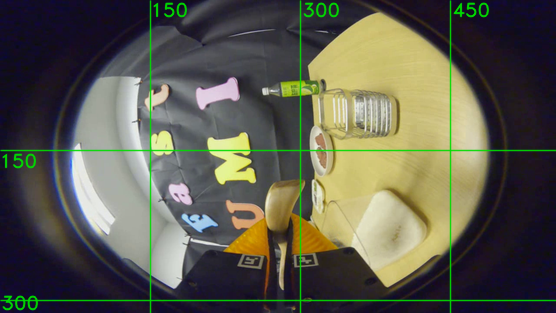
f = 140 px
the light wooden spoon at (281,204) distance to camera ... 10.7cm.
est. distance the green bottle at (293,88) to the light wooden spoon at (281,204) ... 41.9cm.
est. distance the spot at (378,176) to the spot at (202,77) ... 99.9cm.
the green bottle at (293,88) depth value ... 39.6cm.
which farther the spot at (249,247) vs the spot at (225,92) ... The spot at (225,92).
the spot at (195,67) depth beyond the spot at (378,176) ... 34.8cm.
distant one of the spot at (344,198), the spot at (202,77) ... The spot at (202,77).
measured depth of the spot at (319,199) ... 65.7cm.
